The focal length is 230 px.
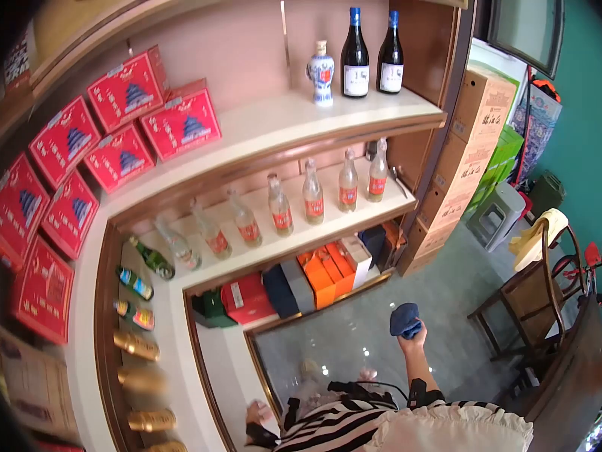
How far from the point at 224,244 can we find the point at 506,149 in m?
1.97

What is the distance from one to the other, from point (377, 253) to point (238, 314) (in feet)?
2.42

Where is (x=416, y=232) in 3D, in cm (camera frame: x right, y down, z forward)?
(61.5, 3.6, 112.0)

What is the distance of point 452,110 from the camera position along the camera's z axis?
1.961 feet

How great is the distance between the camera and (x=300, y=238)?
81.3cm

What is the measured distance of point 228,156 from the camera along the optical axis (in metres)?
0.48

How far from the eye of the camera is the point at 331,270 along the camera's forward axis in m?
1.05

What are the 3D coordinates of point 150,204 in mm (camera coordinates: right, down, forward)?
(-356, -51, 459)

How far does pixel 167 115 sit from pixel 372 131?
511 mm

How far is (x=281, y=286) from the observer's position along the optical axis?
1.07m

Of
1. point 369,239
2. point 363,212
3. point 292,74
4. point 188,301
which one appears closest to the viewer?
point 292,74

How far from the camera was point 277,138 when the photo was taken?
1.631 feet

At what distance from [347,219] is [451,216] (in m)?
0.62

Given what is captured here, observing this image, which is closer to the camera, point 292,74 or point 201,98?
point 201,98

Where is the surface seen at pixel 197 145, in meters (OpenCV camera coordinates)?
(-0.267, -0.205, 0.524)

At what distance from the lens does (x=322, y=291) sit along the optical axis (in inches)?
39.56

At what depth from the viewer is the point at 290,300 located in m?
1.11

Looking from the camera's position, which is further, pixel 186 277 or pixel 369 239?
pixel 369 239

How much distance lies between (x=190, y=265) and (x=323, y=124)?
638 mm

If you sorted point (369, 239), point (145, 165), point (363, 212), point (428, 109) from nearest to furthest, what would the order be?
point (145, 165) < point (428, 109) < point (363, 212) < point (369, 239)

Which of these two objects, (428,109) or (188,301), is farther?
(188,301)

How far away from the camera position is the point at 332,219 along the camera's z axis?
2.787ft

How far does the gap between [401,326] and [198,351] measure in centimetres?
62.5
